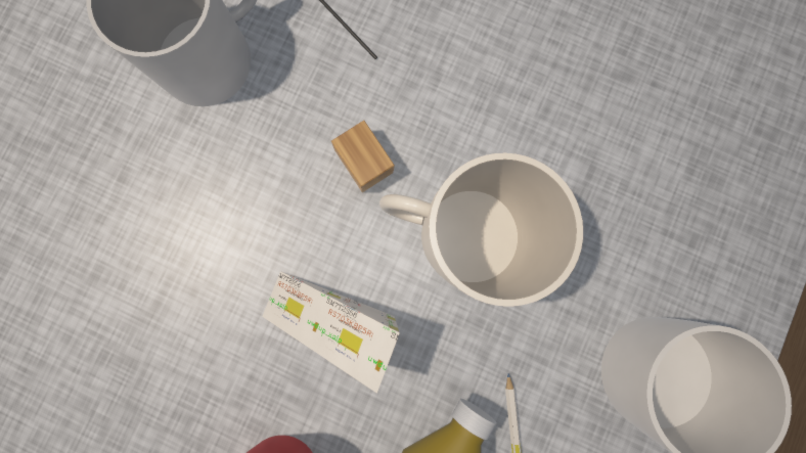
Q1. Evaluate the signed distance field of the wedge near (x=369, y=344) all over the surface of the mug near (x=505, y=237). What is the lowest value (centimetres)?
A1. Roughly 5 centimetres.

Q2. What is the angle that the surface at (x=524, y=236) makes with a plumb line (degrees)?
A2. Roughly 4 deg.

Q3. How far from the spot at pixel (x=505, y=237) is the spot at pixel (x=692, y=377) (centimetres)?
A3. Roughly 19 centimetres.

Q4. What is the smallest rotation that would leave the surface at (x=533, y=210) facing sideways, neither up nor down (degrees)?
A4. Roughly 3 deg.

